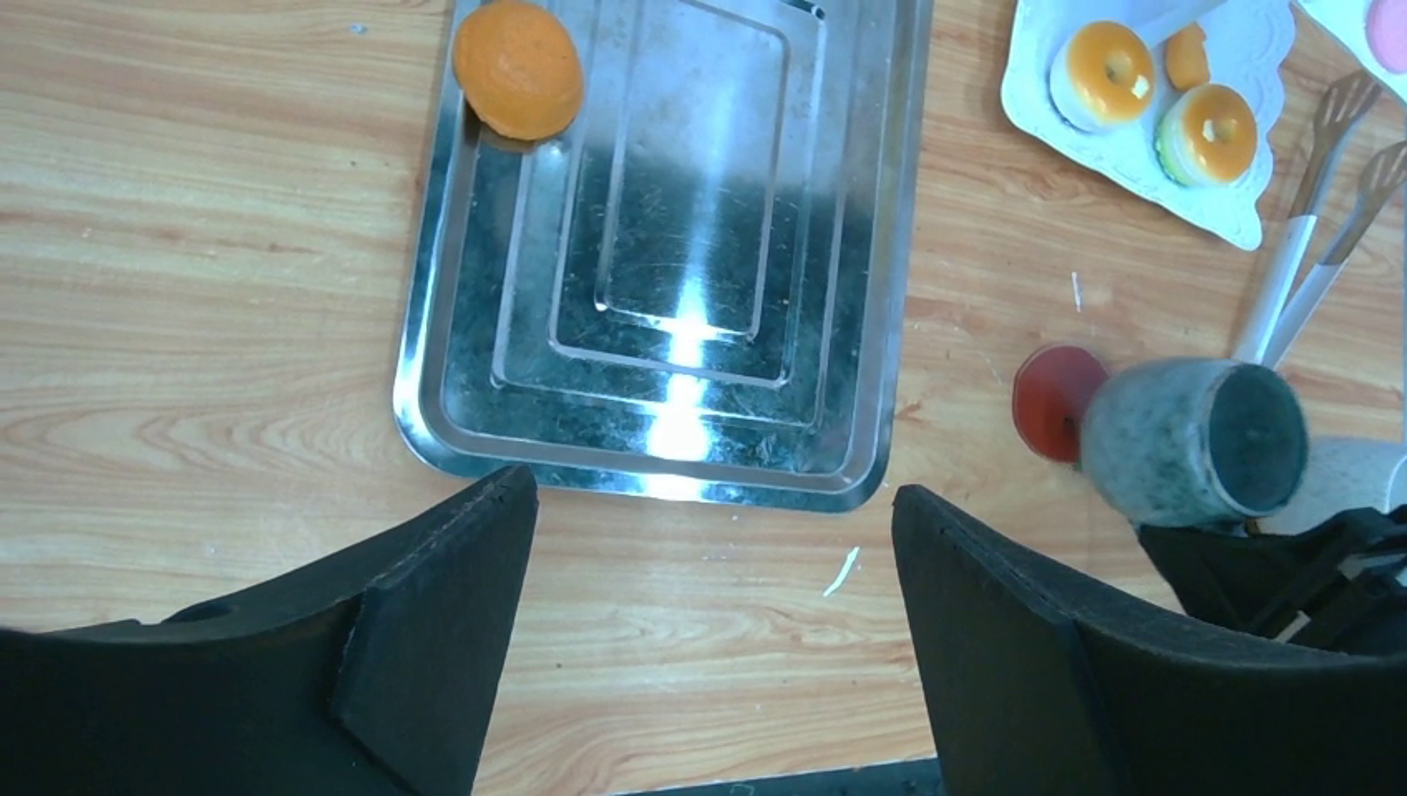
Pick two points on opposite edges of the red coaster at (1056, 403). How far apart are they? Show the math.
Actual size ≈ 7.6 cm
Opposite edges: (1034, 451), (1072, 346)
Size in pixels = √((1072 − 1034)² + (451 − 346)²) = 112 px
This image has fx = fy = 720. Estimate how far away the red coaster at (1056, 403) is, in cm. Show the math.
Distance = focal length × actual size ÷ size in pixels = 720 × 7.6 ÷ 112 = 48.9 cm
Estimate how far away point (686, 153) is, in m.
0.38
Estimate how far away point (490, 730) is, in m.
0.33
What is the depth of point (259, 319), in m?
0.31
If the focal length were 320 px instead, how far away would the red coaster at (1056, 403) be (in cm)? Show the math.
Distance = focal length × actual size ÷ size in pixels = 320 × 7.6 ÷ 112 = 21.7 cm
